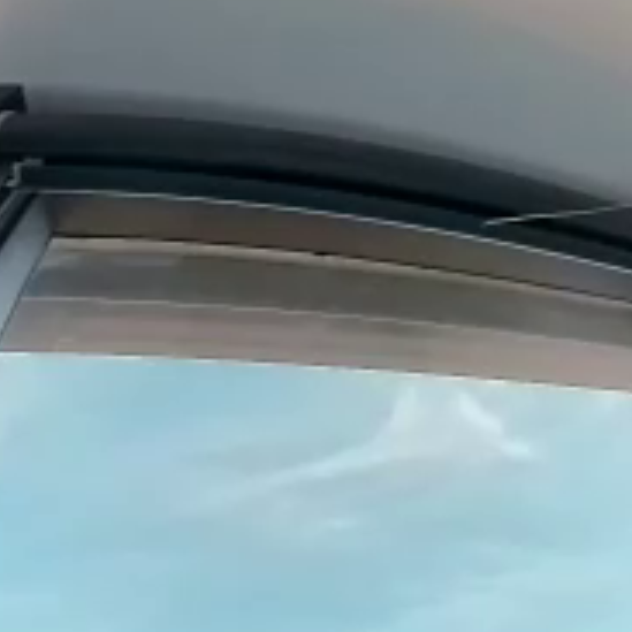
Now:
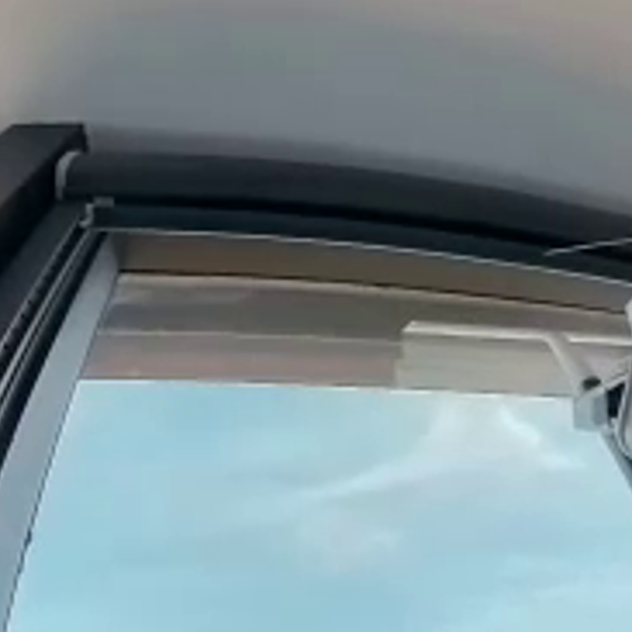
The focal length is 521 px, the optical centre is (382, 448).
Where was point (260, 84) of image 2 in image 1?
[199, 46]
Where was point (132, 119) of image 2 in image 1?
[74, 80]
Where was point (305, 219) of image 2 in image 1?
[236, 183]
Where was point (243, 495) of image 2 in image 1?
[168, 471]
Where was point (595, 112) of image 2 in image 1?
[549, 83]
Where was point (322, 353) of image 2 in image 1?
[258, 326]
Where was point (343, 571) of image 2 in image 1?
[270, 551]
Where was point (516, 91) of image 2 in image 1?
[466, 59]
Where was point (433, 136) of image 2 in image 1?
[379, 103]
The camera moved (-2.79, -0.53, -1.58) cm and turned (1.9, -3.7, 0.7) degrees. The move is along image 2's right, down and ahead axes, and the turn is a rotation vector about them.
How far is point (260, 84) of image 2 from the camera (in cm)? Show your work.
In image 1: (199, 46)
Lens distortion: too large to triangulate
Depth ~ 41.1 cm
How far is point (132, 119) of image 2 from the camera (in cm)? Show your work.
In image 1: (74, 80)
Lens distortion: too large to triangulate
Depth ~ 41.2 cm
